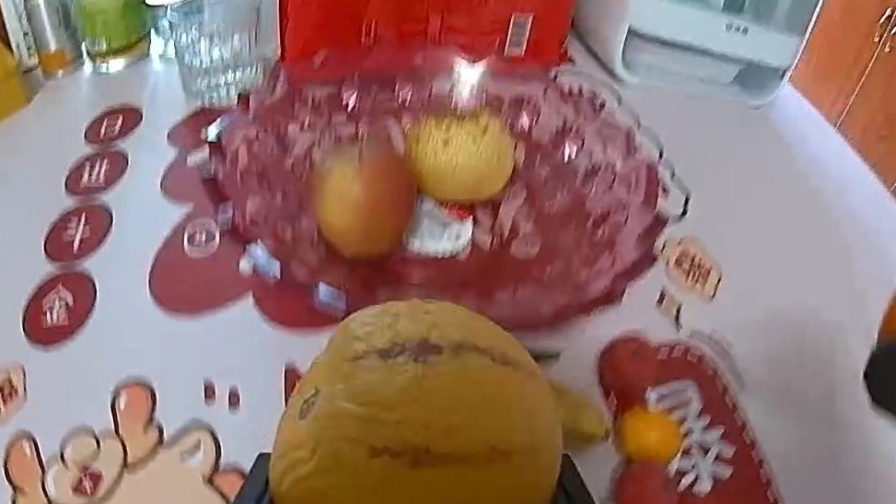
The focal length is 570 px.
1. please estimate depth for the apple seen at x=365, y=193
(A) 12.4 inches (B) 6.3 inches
A
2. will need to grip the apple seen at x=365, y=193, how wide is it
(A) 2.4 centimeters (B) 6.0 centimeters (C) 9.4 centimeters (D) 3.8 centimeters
B
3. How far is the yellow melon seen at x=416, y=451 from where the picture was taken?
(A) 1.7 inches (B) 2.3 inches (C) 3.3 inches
C
